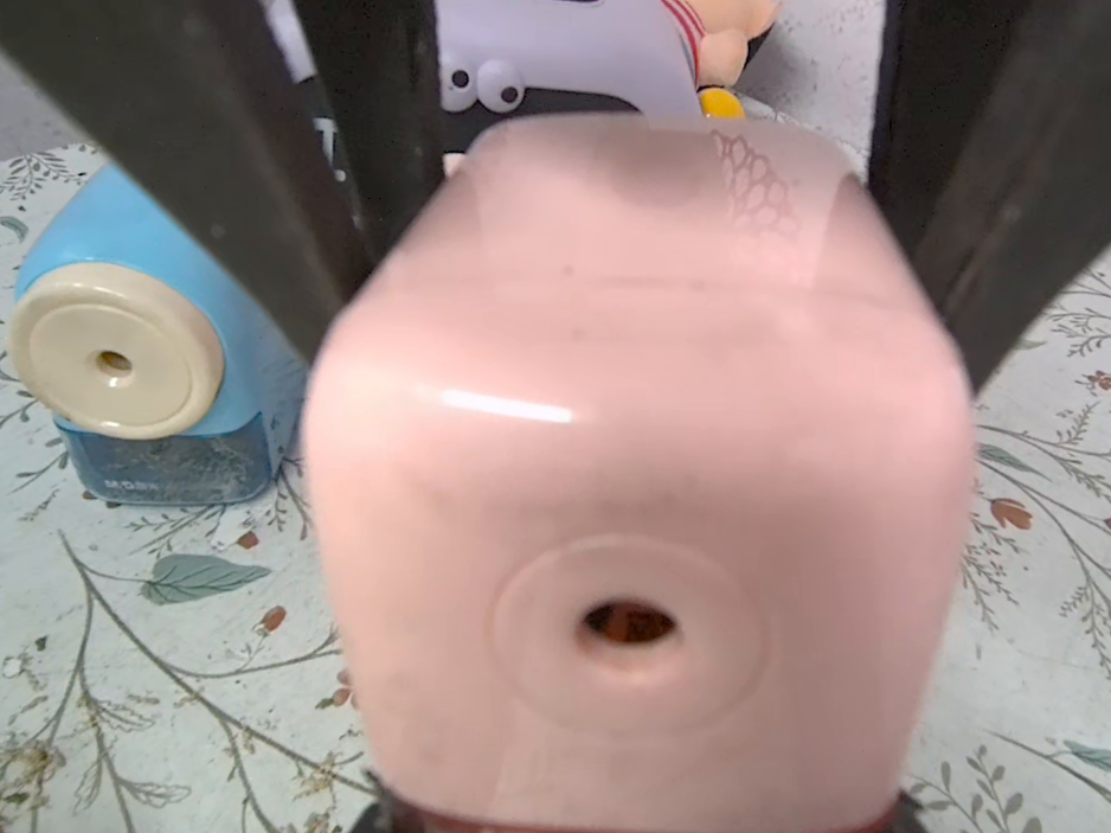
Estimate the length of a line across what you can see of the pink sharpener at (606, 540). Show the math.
Actual size ≈ 4.8 cm
Edge pixels: (318, 540), (962, 540)
Size in the image = 962 - 318 = 644 px
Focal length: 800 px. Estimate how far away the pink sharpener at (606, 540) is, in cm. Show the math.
Depth = focal length × actual size / size in the image = 800 × 4.8 / 644 = 6.0 cm
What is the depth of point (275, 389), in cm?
25.0
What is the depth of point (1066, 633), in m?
0.259
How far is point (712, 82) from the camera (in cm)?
46.8
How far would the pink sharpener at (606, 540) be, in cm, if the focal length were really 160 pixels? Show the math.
Depth = focal length × actual size / size in the image = 160 × 4.8 / 644 = 1.2 cm
